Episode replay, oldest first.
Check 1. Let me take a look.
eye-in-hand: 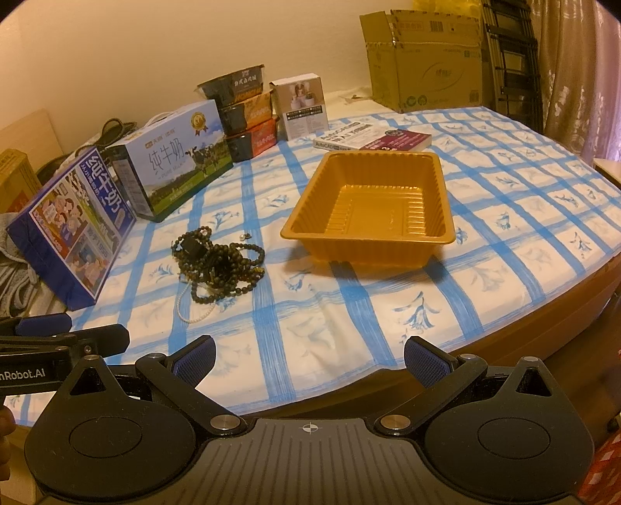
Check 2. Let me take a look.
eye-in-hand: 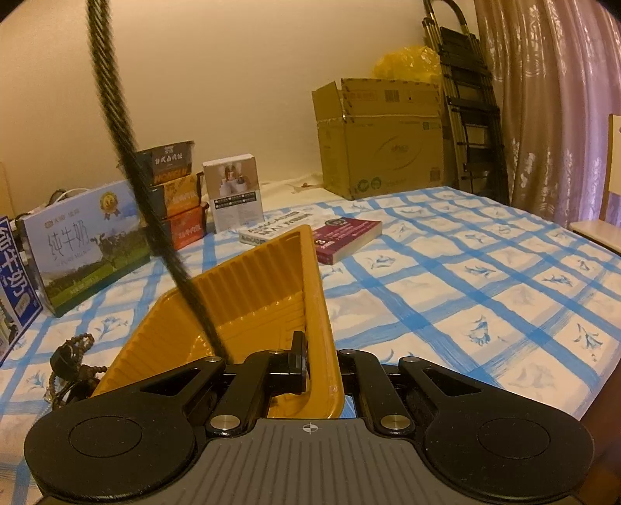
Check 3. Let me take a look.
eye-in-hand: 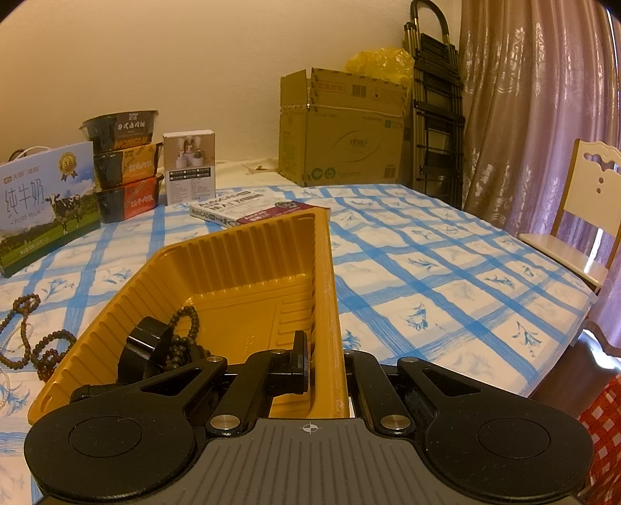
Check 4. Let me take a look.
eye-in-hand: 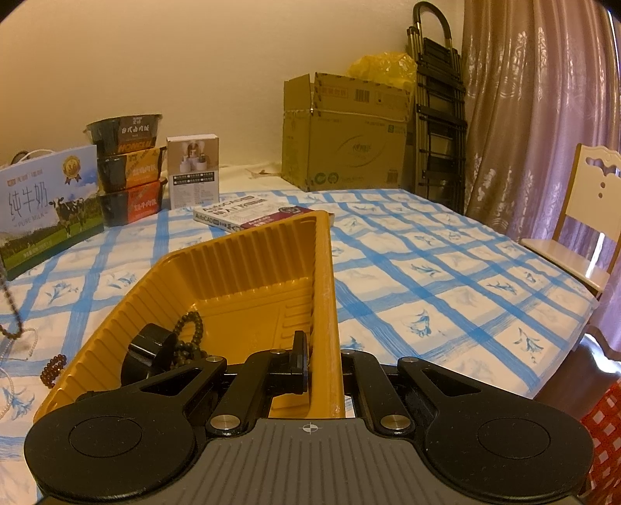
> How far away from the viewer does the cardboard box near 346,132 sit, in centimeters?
The depth is 88.3 centimetres.
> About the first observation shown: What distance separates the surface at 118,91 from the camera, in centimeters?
Looks like 98.9 centimetres.
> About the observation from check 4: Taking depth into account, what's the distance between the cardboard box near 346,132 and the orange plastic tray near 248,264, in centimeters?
That's roughly 73.5 centimetres.
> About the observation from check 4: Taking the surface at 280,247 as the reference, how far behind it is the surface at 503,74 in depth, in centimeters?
It's 81.3 centimetres deeper.
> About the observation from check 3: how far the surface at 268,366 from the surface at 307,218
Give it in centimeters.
Just about 23.7 centimetres.
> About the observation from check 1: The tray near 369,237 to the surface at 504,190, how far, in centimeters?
Around 36.3 centimetres, point to point.
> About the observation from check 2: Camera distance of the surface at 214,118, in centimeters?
112.5 centimetres, roughly.
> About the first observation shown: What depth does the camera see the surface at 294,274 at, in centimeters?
I'd say 39.6 centimetres.
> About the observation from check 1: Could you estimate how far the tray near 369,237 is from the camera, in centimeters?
The camera is 34.1 centimetres from the tray near 369,237.
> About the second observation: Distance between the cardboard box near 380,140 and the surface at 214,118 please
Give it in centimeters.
Straight line: 75.2 centimetres.
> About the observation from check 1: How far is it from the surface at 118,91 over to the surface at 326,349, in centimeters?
roughly 150.7 centimetres
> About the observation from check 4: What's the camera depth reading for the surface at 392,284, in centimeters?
41.7 centimetres.
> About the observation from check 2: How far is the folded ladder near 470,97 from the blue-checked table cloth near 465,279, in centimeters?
The distance is about 154.2 centimetres.
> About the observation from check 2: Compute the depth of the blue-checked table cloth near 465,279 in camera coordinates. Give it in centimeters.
I'd estimate 39.9 centimetres.
